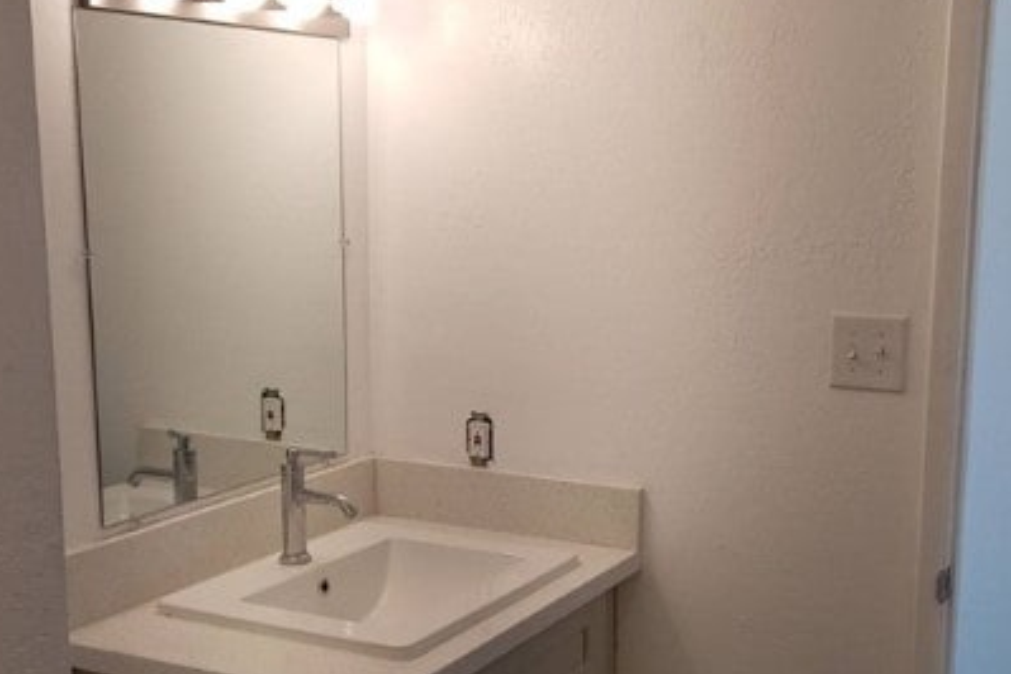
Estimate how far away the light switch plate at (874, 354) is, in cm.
235.2
